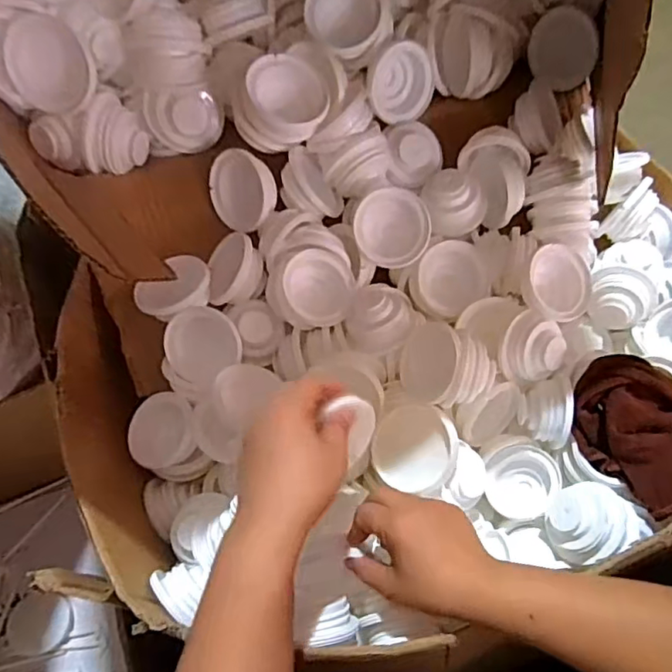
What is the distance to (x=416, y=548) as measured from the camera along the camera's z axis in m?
0.37

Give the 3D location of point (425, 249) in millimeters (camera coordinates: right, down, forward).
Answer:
(92, -79, 565)

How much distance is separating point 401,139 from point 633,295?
11.14 inches

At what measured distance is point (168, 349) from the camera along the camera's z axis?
564 mm

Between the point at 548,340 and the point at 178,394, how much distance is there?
13.90 inches

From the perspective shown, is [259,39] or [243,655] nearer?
[243,655]

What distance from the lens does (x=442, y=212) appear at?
593mm

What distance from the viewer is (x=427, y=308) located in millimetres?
570

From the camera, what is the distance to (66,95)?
57.7 cm

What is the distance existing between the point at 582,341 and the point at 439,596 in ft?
1.09

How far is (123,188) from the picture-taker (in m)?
0.62

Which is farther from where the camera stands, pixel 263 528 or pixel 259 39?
pixel 259 39

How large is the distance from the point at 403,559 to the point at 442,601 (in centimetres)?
4.0

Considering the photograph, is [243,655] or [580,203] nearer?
[243,655]

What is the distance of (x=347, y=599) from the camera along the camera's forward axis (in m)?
0.44

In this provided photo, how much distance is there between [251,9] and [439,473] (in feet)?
1.59

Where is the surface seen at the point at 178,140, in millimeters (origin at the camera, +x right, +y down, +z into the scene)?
(-148, -181, 609)

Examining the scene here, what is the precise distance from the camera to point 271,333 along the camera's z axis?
0.59 m

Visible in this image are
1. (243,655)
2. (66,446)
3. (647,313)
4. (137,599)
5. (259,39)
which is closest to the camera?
(243,655)

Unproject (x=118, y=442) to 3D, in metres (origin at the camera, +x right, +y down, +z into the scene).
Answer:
(-0.203, 0.107, 0.551)

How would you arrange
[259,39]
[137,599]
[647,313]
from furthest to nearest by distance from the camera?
[259,39] > [647,313] > [137,599]

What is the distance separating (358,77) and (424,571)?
49.6cm

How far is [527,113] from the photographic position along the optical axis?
59.8 centimetres
